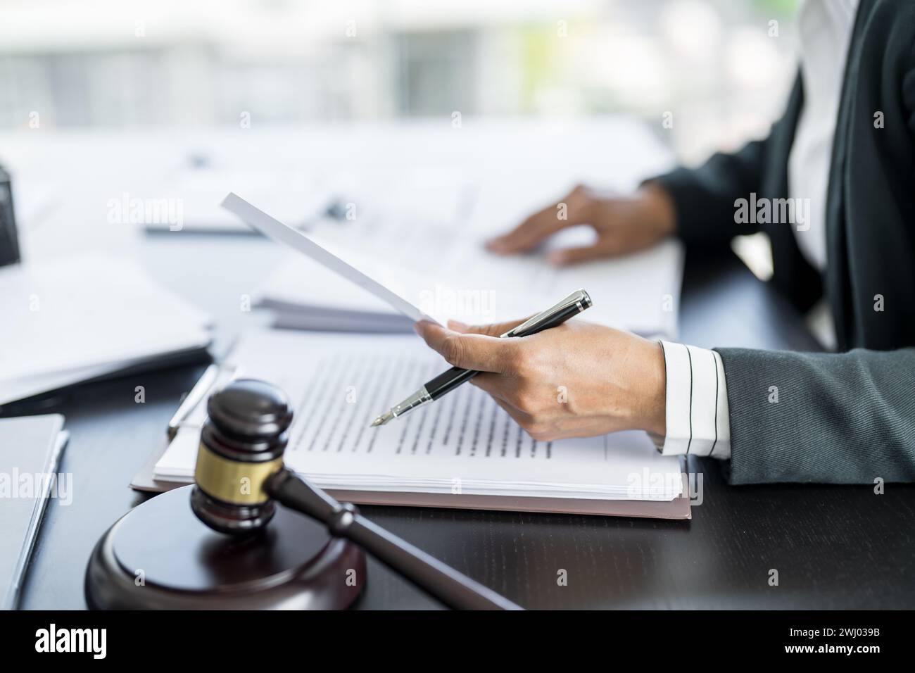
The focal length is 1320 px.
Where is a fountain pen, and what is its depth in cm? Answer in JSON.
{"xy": [465, 375], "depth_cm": 69.3}
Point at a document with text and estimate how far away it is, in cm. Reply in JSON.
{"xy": [426, 433], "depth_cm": 71.1}
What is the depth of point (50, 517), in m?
0.653
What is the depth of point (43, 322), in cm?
81.9
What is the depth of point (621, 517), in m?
0.655
